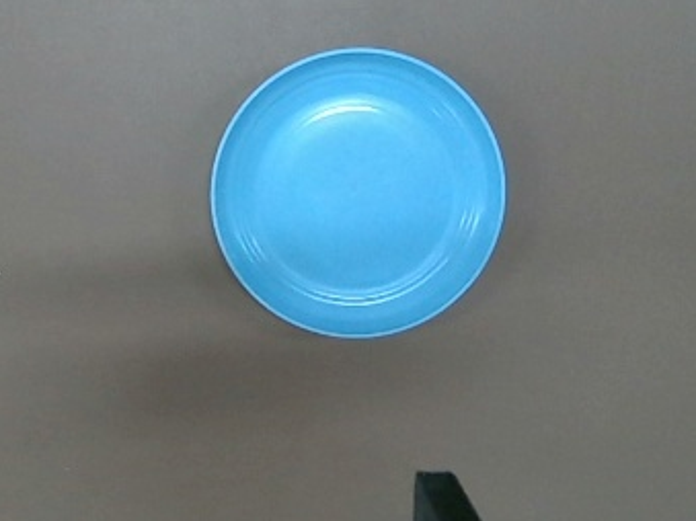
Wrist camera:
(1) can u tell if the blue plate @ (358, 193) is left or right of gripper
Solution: right
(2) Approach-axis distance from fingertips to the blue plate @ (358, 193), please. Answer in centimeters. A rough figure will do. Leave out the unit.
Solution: 39
